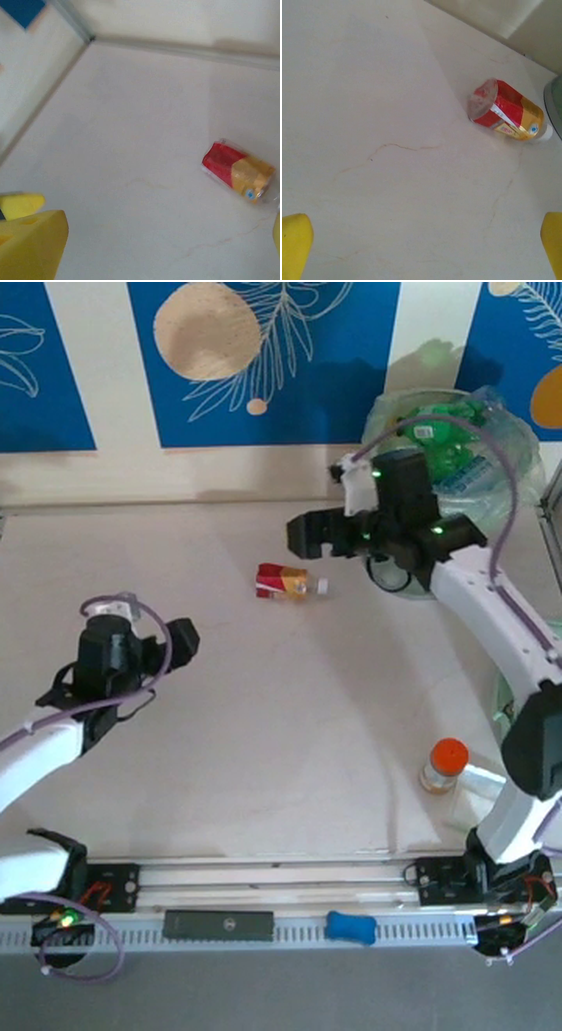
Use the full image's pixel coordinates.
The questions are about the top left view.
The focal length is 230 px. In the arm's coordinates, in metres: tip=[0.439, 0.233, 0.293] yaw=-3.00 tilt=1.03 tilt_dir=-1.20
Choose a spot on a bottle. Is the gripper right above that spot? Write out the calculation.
Bottle: pixel (238, 170)
Spot straight below the gripper: (240, 255)
Offset right in the picture ≈ 0.019 m
Offset up in the picture ≈ 0.098 m
Picture right, in the arm's axes = (cos(yaw), sin(yaw)) = (cos(-3.00), sin(-3.00)) = (-0.990, -0.141)
Picture up, in the arm's axes = (-sin(yaw), cos(yaw)) = (0.141, -0.990)
Move = offset right × picture right + offset up × picture up = 0.019 × (-0.990, -0.141) + 0.098 × (0.141, -0.990) = (-0.005, -0.100) m
Target = tip + move = (0.439, 0.233) + (-0.005, -0.100) = (0.434, 0.133) m
Distance to move = √((-0.005)² + (-0.100)²) = 0.100 m
Lined up (within 0.02 m)? 0.100 ≥ 0.02, so no
